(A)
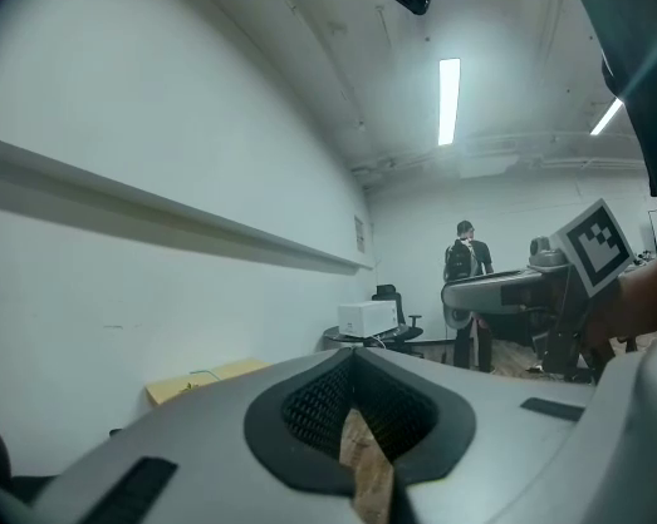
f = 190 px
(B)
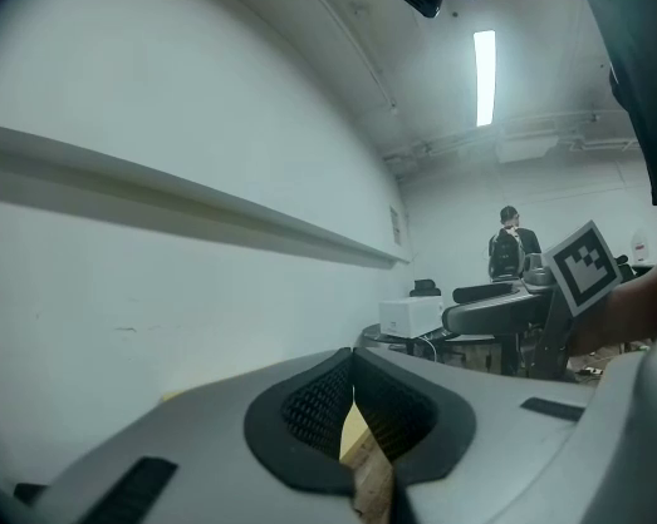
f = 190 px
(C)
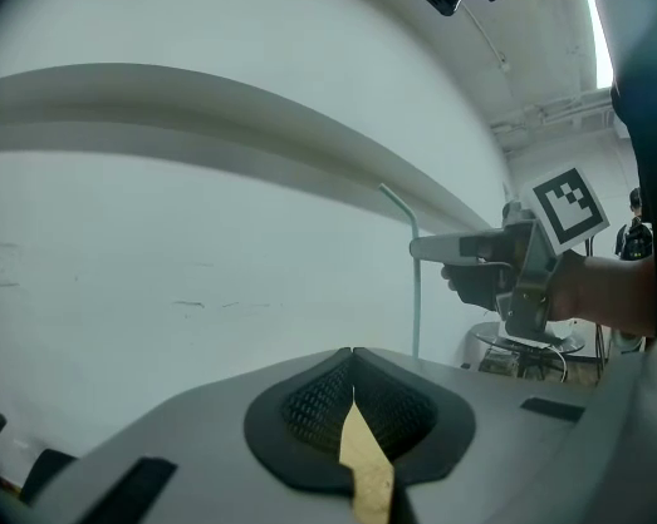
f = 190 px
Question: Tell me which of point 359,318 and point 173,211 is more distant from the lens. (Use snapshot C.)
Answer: point 359,318

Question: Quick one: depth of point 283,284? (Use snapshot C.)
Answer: 0.52 meters

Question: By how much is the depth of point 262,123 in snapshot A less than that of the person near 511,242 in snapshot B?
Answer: 0.23 meters

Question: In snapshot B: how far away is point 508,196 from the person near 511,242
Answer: 1.36 meters

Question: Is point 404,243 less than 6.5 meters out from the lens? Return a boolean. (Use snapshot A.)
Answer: true

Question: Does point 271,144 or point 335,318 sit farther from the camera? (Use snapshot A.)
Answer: point 335,318

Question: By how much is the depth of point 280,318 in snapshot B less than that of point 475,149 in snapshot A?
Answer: 1.06 meters

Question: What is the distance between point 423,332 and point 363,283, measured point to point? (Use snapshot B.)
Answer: 0.74 meters

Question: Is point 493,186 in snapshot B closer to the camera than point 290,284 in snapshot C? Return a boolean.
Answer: false

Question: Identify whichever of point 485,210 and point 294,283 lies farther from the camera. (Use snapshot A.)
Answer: point 485,210

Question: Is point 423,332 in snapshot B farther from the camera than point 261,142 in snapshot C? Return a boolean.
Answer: true

